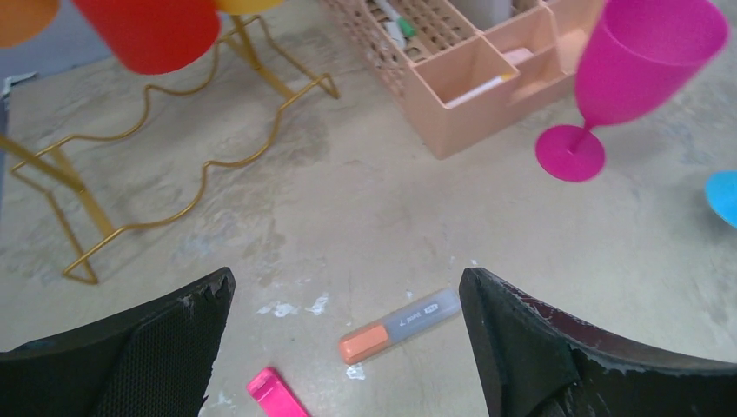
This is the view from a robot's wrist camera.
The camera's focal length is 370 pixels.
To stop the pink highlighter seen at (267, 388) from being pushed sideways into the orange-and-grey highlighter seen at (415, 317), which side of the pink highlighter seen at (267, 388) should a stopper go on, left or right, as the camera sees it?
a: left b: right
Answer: b: right
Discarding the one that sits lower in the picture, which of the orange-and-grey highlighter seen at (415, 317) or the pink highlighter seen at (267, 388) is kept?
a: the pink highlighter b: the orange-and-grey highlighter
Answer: b: the orange-and-grey highlighter
